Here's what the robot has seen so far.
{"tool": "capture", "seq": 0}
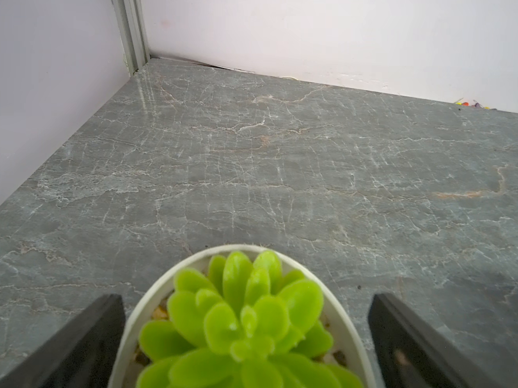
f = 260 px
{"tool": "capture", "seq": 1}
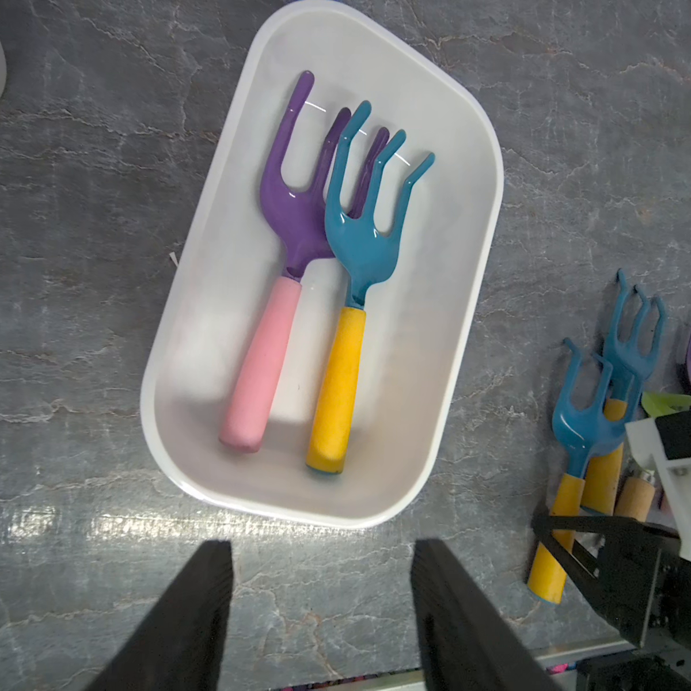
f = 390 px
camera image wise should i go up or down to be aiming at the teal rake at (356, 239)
up

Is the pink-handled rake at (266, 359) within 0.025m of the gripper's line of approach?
no

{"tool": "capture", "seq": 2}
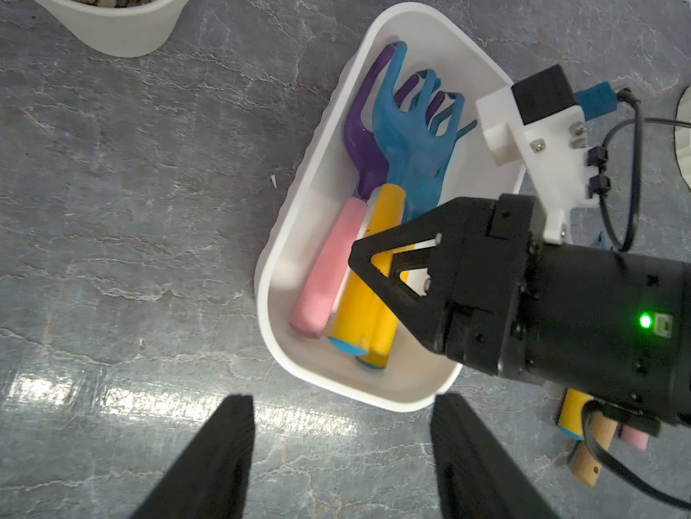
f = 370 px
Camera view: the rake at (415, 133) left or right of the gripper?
right

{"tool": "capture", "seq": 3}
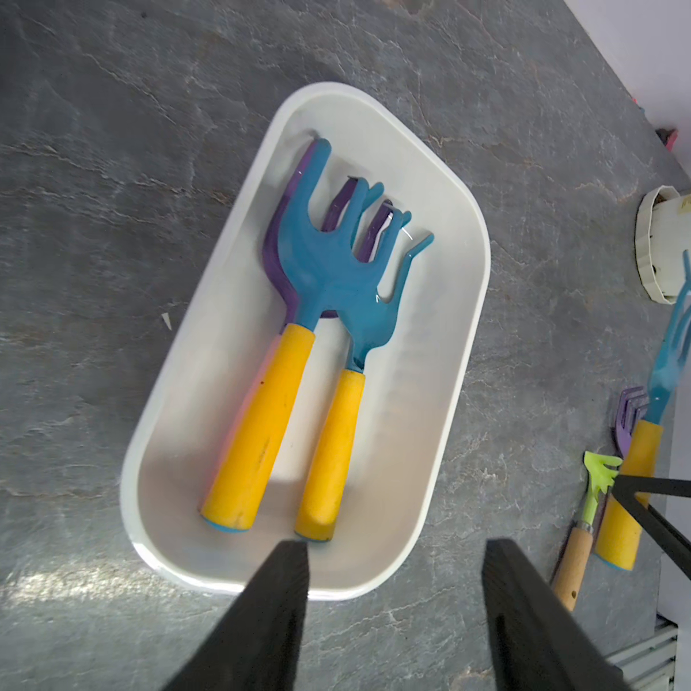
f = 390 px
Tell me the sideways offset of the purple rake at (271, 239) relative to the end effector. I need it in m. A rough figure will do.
0.07 left

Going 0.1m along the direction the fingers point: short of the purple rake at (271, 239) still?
yes

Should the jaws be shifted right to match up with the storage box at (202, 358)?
no

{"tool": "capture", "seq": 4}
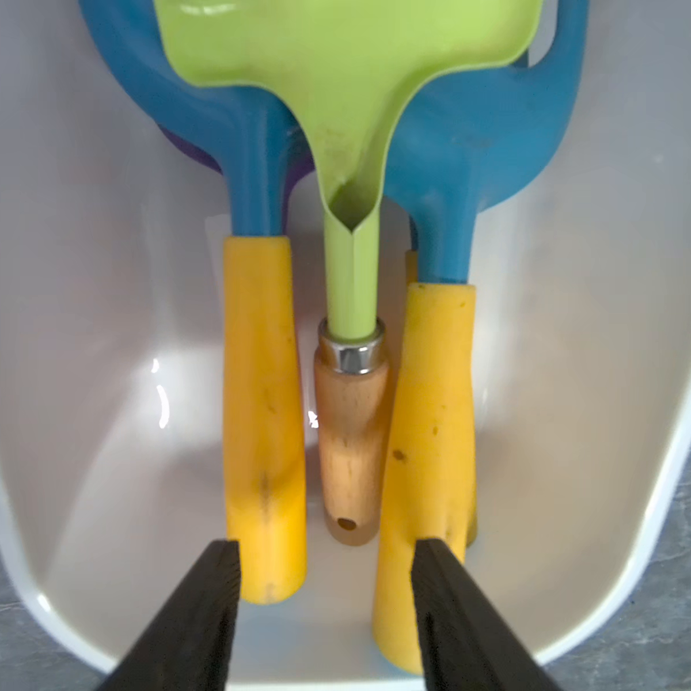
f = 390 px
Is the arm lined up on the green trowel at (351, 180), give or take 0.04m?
no

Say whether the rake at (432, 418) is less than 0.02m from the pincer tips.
no

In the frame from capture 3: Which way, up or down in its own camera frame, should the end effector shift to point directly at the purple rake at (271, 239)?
up

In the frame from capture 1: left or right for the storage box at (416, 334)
right

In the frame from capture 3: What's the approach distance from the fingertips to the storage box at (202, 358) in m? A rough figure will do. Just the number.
0.13

